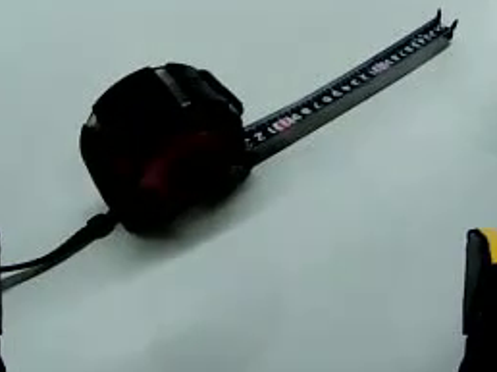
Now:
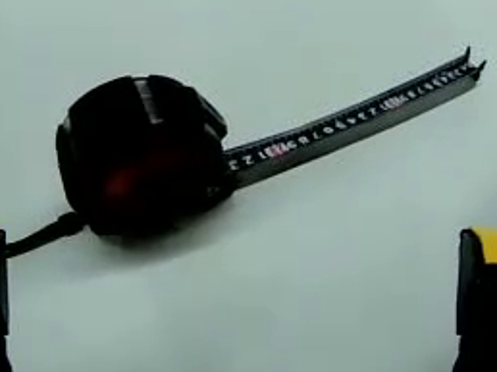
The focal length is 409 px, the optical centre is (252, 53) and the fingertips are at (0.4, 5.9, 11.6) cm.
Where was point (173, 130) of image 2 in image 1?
[199, 112]
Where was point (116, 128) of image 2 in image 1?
[147, 117]
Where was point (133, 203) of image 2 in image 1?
[166, 192]
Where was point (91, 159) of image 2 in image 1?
[124, 152]
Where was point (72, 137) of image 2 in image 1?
[101, 134]
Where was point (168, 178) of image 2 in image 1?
[197, 161]
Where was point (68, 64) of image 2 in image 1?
[58, 73]
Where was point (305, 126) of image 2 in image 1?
[305, 98]
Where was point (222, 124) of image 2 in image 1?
[239, 102]
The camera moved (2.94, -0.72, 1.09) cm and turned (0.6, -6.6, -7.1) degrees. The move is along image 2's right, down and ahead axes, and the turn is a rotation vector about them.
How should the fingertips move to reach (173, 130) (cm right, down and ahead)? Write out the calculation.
In image 1: (199, 112)
Lens distortion: small
Corrected for the turn = (199, 112) rotated by (-0.6, 6.6, 7.1) degrees = (239, 112)
Disparity in x = 239 - 173 = 66 px
Pixels from centre = 239 - 252 = -13 px
Depth = (focal length * move right - pixels from centre * move ahead) / disparity = (409 * 2.94 - (-13) * 1.09) / 66 = (1202.46 - (-14.17)) / 66 = 1216.63 / 66 = 18.4 cm
Right of the camera ≈ -3.7 cm
Down from the camera ≈ 3.5 cm
Offset = (right, down, depth) - fingertips = (-3.7, 3.5, 18.4) - (0.4, 5.9, 11.6) = (-4.1, -2.4, 6.8) cm
If I closed now, would that point be between the fingertips? no
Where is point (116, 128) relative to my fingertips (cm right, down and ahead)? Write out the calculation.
In image 1: (147, 117)
Lens distortion: small
Corrected for the turn = (147, 117) rotated by (-0.6, 6.6, 7.1) degrees = (189, 110)
Disparity in x = 189 - 116 = 73 px
Pixels from centre = 189 - 252 = -63 px
Depth = (focal length * move right - pixels from centre * move ahead) / disparity = (409 * 2.94 - (-63) * 1.09) / 73 = (1202.46 - (-68.67)) / 73 = 1271.13 / 73 = 17.4 cm
Right of the camera ≈ -6.1 cm
Down from the camera ≈ 3.4 cm
Offset = (right, down, depth) - fingertips = (-6.1, 3.4, 17.4) - (0.4, 5.9, 11.6) = (-6.5, -2.5, 5.8) cm
If I closed now, would that point be between the fingertips? no
